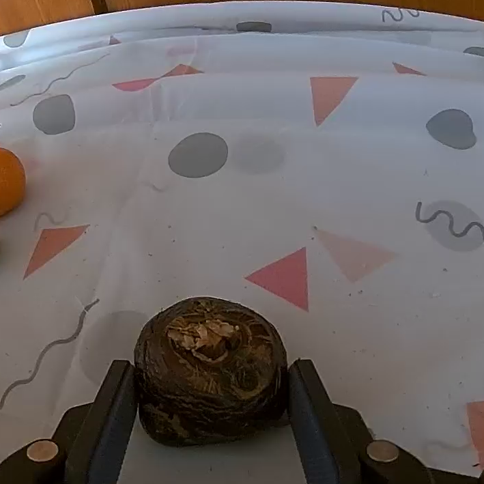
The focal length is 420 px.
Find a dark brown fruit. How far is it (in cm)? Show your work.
Pixel: (211, 373)
Edge pixels: (136, 377), (287, 362)
Size in pixels = sqrt((287 - 136)**2 + (377 - 362)**2) = 152 px
Physical size ~ 4.2 cm
Depth = focal length * physical size / size in pixels = 420 * 4.2 / 152 = 11.6 cm
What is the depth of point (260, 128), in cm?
21.1
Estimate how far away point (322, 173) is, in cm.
18.7
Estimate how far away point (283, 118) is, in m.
0.209
